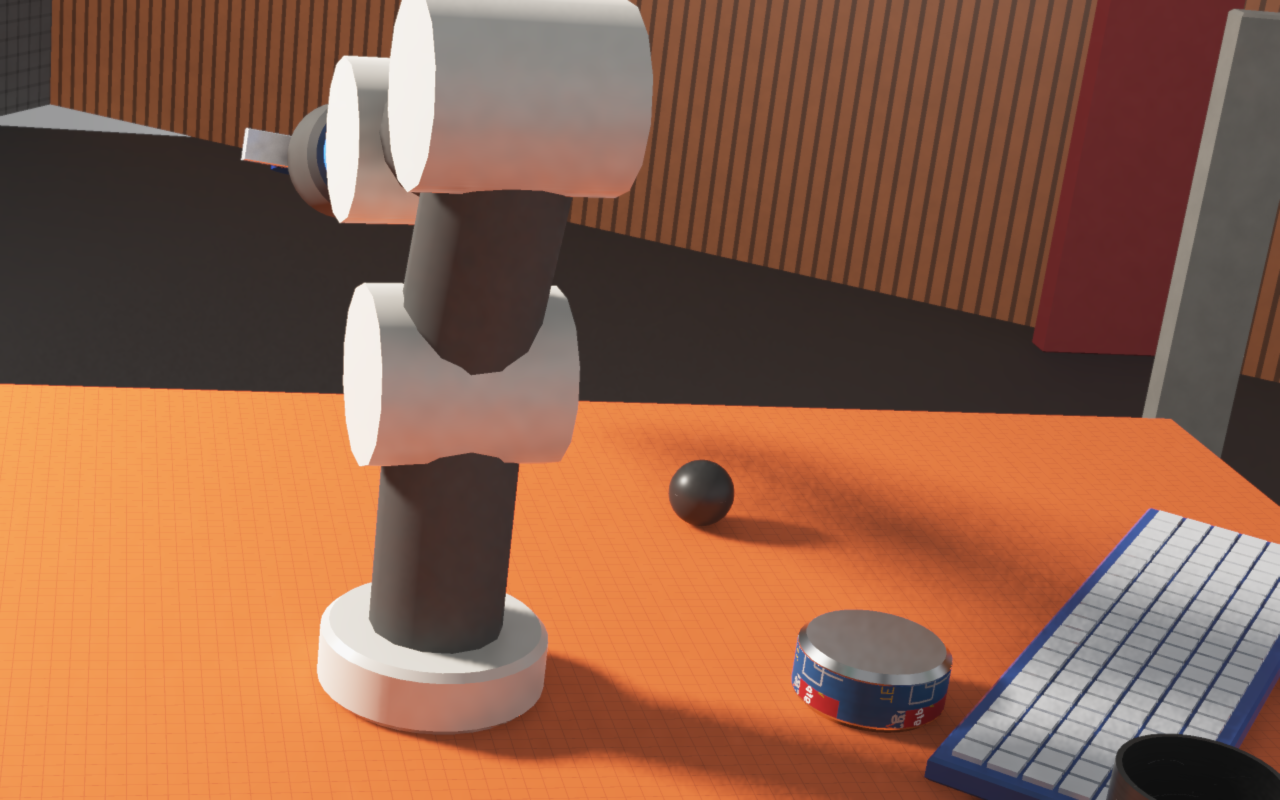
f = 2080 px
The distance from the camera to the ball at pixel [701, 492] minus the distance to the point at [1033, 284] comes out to -128.8 inches.
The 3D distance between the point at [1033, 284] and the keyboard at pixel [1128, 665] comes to 137.0 inches.
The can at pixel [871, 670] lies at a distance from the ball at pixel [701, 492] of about 9.8 inches.
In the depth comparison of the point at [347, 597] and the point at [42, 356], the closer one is the point at [347, 597].
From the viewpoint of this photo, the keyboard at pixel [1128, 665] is 46.7 inches away.
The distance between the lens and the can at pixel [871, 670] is 43.4 inches.
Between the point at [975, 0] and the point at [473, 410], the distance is 143.9 inches.
